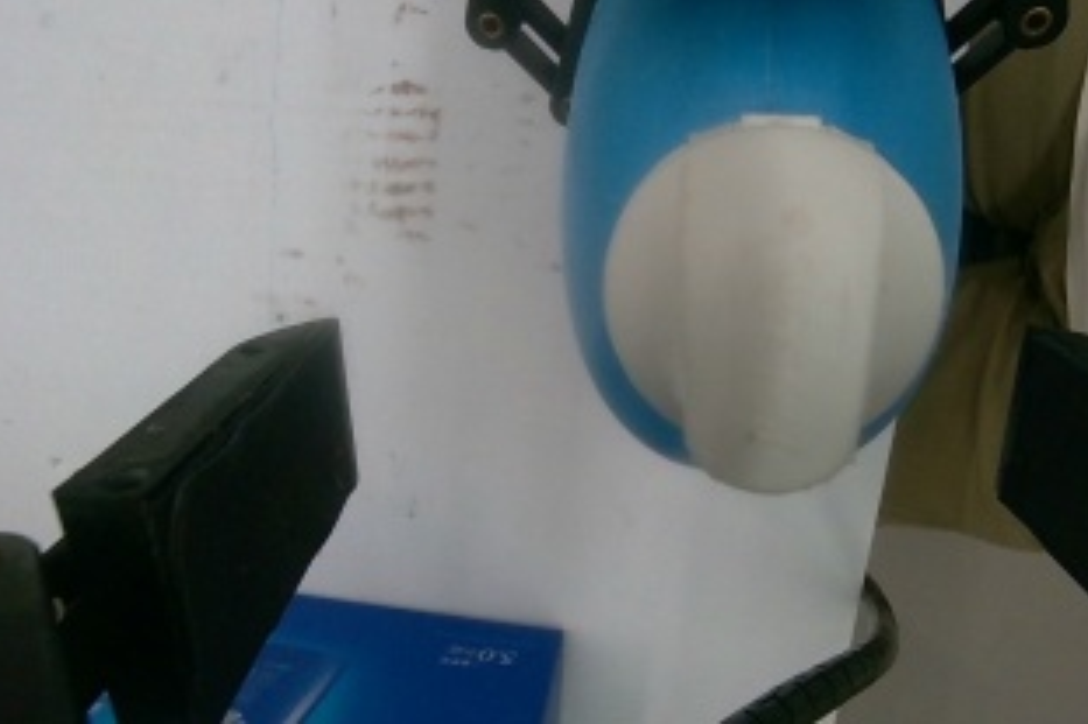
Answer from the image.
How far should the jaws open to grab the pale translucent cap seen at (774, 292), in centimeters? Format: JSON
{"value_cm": 3.6}
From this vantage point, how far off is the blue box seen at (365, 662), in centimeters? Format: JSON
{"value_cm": 34.8}
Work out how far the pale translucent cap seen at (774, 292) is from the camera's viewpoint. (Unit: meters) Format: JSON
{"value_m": 0.074}
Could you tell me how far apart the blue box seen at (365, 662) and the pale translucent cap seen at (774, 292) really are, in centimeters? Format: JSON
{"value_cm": 34.4}
